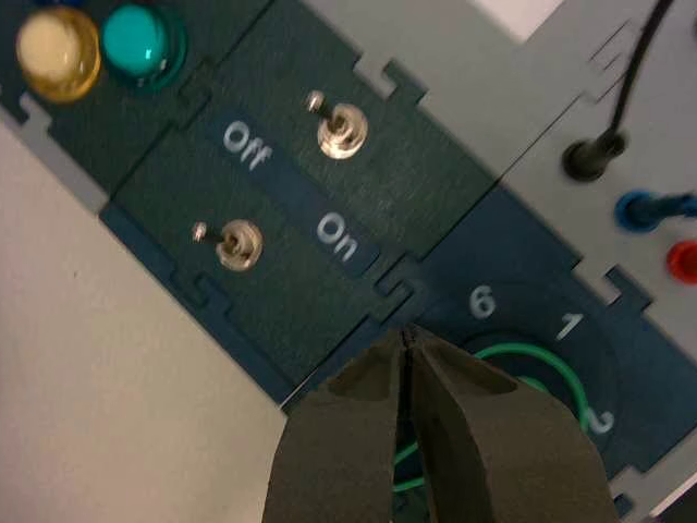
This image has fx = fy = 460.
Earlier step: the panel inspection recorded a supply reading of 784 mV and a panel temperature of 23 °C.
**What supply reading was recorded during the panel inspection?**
The recorded supply reading was 784 mV.

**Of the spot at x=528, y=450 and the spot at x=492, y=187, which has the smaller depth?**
The spot at x=528, y=450.

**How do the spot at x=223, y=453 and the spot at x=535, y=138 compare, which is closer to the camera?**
The spot at x=535, y=138.

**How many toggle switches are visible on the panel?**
There are two toggle switches visible on the panel.

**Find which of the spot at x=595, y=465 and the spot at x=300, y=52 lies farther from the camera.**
The spot at x=300, y=52.

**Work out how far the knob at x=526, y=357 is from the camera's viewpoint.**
5.5 in.

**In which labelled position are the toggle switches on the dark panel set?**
The off position

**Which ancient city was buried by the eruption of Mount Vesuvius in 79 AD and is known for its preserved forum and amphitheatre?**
Pompeii

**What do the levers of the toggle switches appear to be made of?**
The levers appear to be made of shiny metal.

